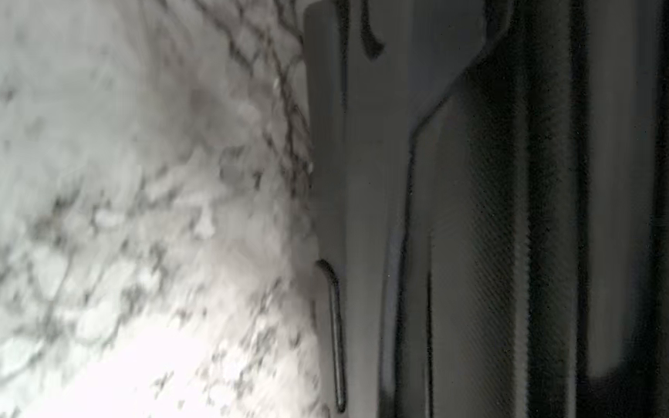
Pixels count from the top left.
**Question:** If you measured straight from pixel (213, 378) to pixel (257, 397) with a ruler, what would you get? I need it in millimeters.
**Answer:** 16 millimeters

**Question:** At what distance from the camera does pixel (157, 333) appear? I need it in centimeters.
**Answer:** 13.8 centimeters

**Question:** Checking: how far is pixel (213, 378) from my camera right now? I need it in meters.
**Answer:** 0.148 meters

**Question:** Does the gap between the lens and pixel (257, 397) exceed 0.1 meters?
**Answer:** yes

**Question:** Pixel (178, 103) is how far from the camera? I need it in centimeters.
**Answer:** 13.2 centimeters

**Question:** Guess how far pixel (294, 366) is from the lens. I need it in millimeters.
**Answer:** 163 millimeters

